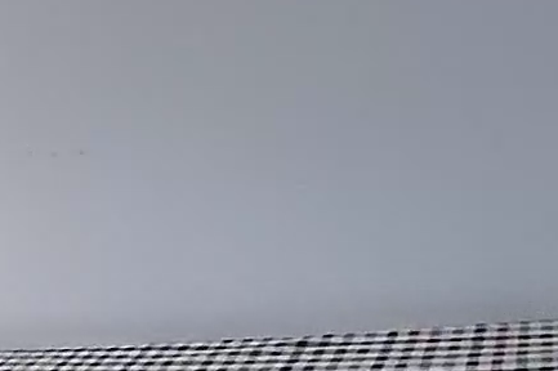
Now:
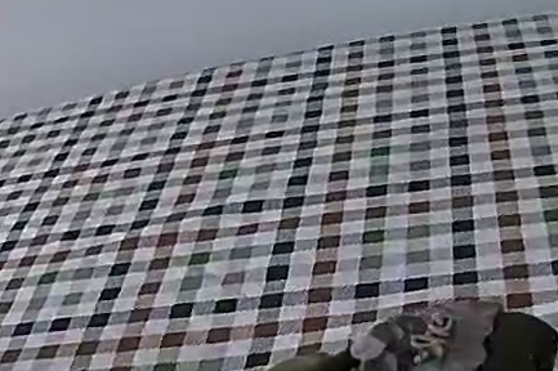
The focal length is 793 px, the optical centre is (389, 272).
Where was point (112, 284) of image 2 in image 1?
out of view
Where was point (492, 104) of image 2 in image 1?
out of view
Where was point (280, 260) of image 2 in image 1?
out of view
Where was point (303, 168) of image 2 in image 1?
out of view
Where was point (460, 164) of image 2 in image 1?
out of view
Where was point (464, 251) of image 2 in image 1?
out of view
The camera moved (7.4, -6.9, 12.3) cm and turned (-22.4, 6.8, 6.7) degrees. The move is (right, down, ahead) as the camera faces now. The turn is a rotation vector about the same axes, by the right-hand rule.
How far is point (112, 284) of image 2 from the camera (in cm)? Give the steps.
In image 1: out of view, so can't triangulate
Depth by eye ≈ 23.8 cm
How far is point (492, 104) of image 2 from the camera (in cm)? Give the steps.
In image 1: out of view, so can't triangulate
Depth by eye ≈ 28.4 cm
